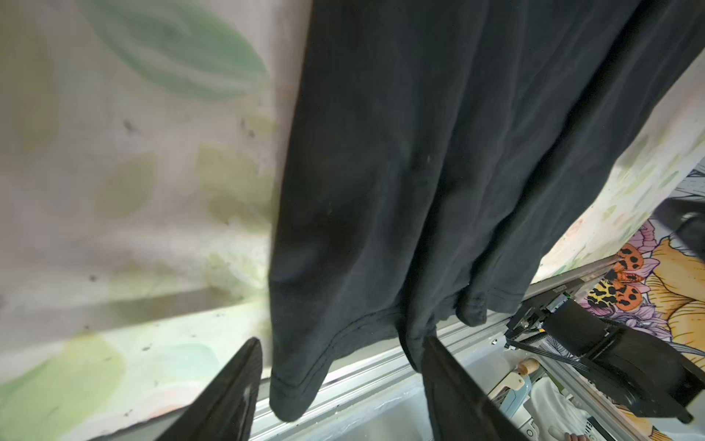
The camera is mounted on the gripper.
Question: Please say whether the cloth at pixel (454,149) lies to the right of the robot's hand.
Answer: Yes.

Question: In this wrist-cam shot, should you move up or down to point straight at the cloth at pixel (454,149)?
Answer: Direction: up.

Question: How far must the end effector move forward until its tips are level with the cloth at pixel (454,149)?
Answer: Approximately 38 mm.

